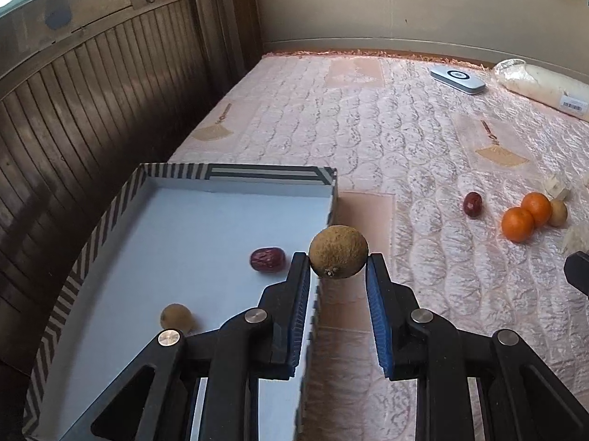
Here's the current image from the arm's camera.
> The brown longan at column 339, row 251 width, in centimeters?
~2.5 centimeters
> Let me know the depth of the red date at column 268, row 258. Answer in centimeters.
~20.6 centimeters
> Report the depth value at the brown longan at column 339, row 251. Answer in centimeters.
~11.5 centimeters
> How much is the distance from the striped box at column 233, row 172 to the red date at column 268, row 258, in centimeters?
~10.2 centimeters
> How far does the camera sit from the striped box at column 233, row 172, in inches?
~10.4 inches
